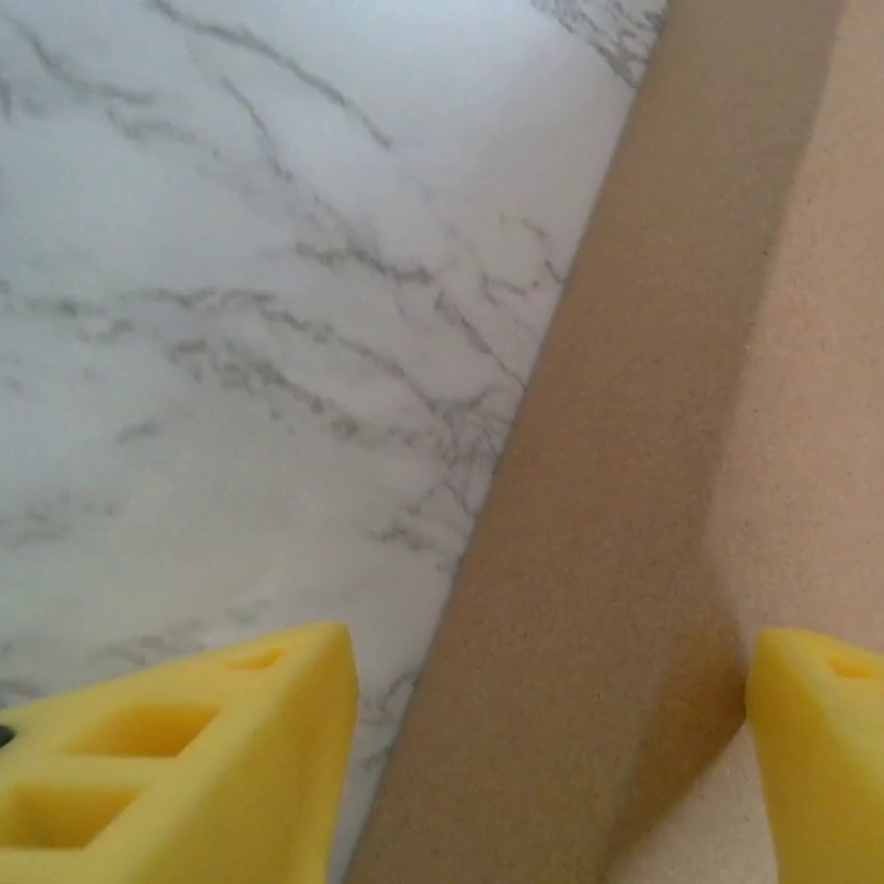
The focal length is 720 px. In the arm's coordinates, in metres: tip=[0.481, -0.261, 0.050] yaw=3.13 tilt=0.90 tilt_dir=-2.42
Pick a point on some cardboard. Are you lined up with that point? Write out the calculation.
Cardboard: at (835, 395)
Where the gripper would land if lowered vertically: (555, 663)
Error right in the image ≈ 0.040 m
Error up in the image ≈ 0.037 m
Image right, in the arm's axes = (cos(yaw), sin(yaw)) = (cos(3.13), sin(3.13)) = (-1.000, 0.012)
Image up, in the arm's axes = (-sin(yaw), cos(yaw)) = (-0.012, -1.000)
Move = error right × image right + error up × image up = 0.040 × (-1.000, 0.012) + 0.037 × (-0.012, -1.000) = (-0.040, -0.037) m
New position = tip + move = (0.481, -0.261) + (-0.040, -0.037) = (0.441, -0.298) m
Length of the move = √((-0.040)² + (-0.037)²) = 0.054 m
Lined up (within 0.02 m)? 0.054 ≥ 0.02, so no
